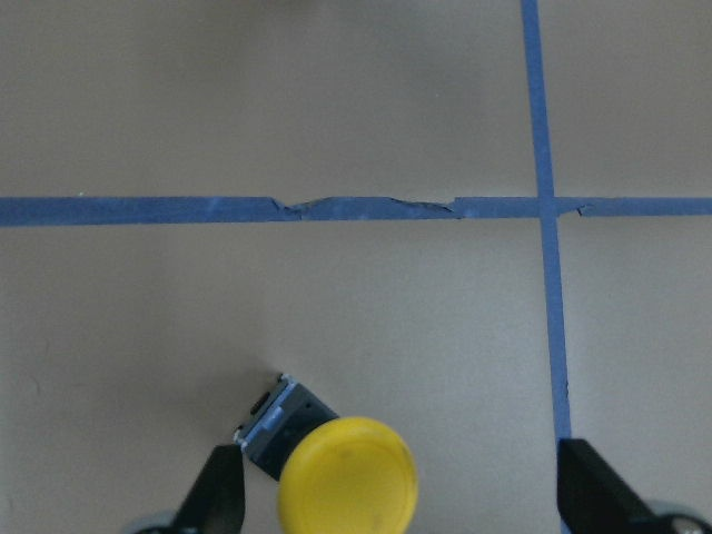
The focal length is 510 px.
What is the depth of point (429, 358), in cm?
22.5
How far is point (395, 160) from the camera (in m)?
0.224
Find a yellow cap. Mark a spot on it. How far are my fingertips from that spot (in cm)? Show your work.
Where the fingertips would meet: pixel (397, 456), depth ≈ 16.0 cm
Yellow cap: pixel (349, 477), depth ≈ 15.5 cm
Forward = object depth - fingertip depth = 15.5 - 16.0 = -0.5 cm
Right of the fingertips ≈ -1.5 cm
Down from the fingertips ≈ 0.5 cm
Total distance = sqrt(forward^2 + right^2 + down^2) = sqrt((-0.5)^2 + (-1.5)^2 + 0.5^2) = 1.7 cm
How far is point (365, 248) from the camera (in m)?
0.217
